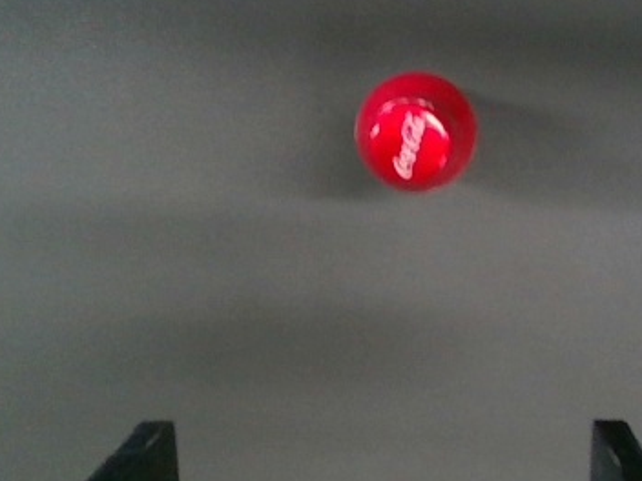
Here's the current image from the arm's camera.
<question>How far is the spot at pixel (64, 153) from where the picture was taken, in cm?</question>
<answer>42.6 centimetres.</answer>
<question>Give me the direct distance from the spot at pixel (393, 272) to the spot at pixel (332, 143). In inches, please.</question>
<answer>3.3 inches.</answer>
